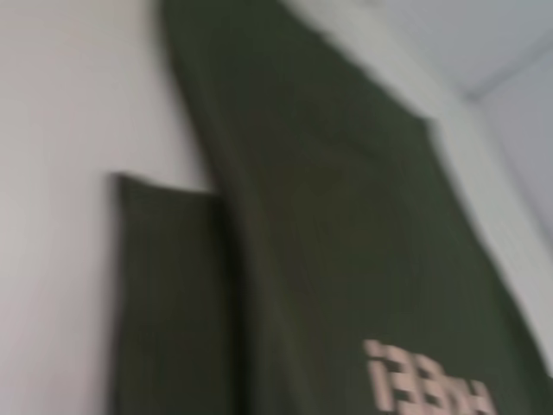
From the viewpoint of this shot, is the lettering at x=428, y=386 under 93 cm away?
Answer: yes
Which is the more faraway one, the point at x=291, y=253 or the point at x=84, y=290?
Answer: the point at x=291, y=253
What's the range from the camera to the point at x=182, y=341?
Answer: 24.8 cm
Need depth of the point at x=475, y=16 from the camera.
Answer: 104.0 cm
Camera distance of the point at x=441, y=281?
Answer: 49.9 cm
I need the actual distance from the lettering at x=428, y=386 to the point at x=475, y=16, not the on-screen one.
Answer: 87.8 cm
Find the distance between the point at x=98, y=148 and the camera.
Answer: 27.4 cm
